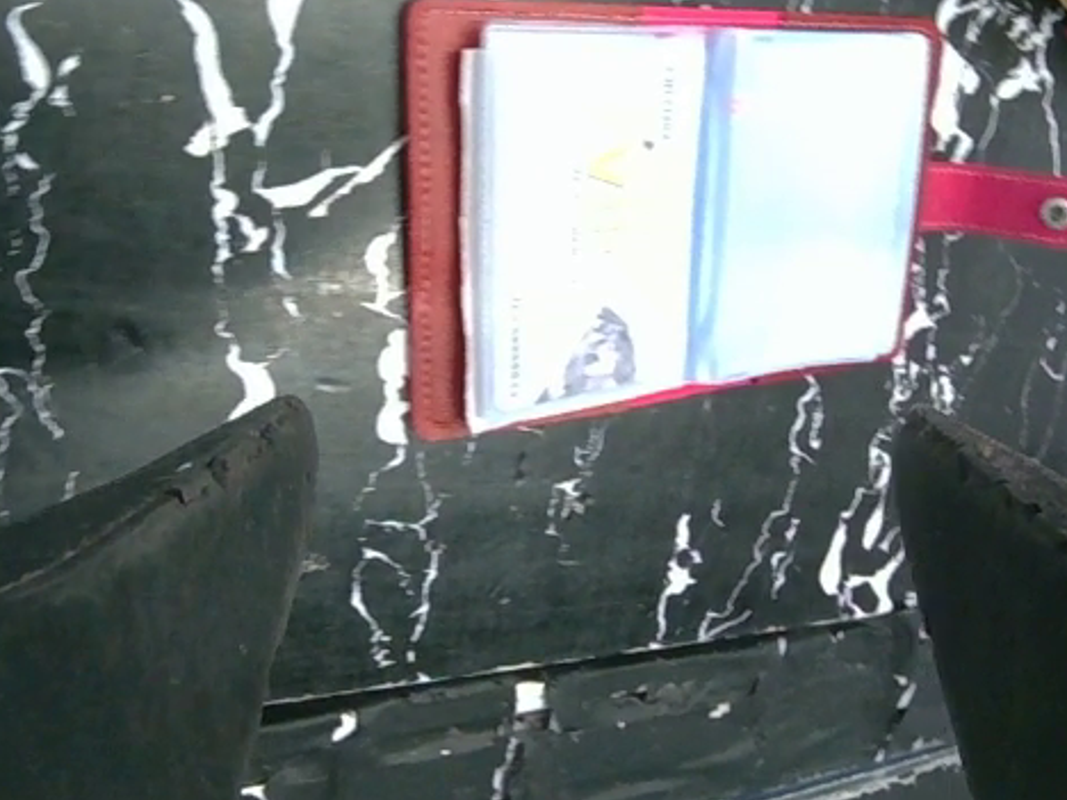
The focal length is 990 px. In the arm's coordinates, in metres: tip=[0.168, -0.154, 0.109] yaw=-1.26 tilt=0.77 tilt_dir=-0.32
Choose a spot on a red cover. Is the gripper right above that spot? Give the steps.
Red cover: at (974, 199)
Spot straight below the gripper: (406, 277)
Offset right in the image: about 0.177 m
Offset up in the image: about 0.003 m
Image right, in the arm's axes = (cos(yaw), sin(yaw)) = (cos(-1.26), sin(-1.26)) = (0.306, -0.952)
Image up, in the arm's axes = (-sin(yaw), cos(yaw)) = (0.952, 0.306)
Move = offset right * image right + offset up * image up = 0.177 * (0.306, -0.952) + 0.003 * (0.952, 0.306) = (0.057, -0.168) m
New position = tip + move = (0.168, -0.154) + (0.057, -0.168) = (0.225, -0.322) m
Distance to move = sqrt(0.057^2 + (-0.168)^2) = 0.177 m
Lined up (within 0.02 m)? 0.177 >= 0.02, so no
